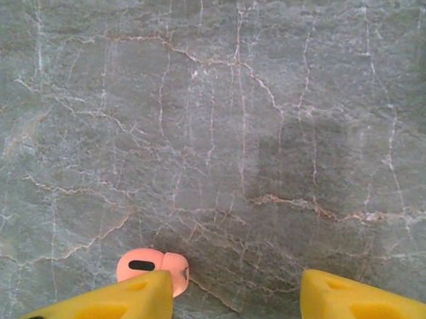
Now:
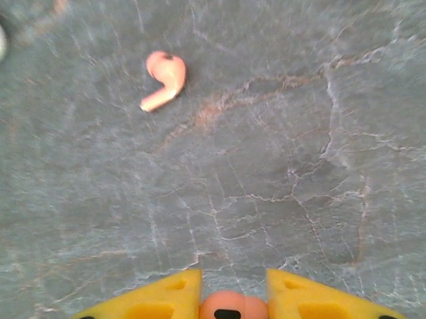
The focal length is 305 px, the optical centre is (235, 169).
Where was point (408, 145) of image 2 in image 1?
out of view
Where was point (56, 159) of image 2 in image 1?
out of view
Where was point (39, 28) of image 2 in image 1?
out of view
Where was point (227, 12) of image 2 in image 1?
out of view
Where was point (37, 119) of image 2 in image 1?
out of view
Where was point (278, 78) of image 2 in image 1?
out of view
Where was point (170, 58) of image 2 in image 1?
out of view
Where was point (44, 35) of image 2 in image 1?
out of view
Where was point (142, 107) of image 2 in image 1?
out of view
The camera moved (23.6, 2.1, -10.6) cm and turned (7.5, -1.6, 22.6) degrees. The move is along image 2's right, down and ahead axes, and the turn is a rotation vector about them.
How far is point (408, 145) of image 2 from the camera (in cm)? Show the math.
In image 1: out of view, so can't triangulate
Depth by eye ≈ 13.6 cm
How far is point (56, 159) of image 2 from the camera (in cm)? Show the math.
In image 1: out of view, so can't triangulate
Depth by eye ≈ 17.6 cm
